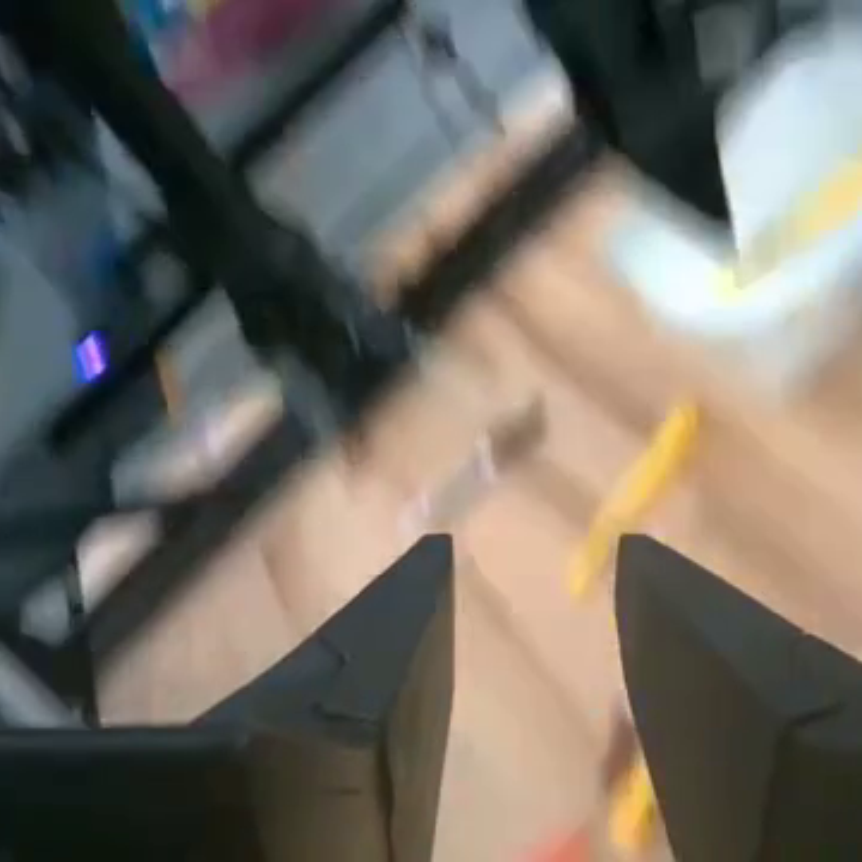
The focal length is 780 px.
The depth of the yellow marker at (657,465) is 46.6 cm.
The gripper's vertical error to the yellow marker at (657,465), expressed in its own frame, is 12.5 cm down.
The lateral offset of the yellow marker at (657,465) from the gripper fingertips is 10.2 cm to the right.
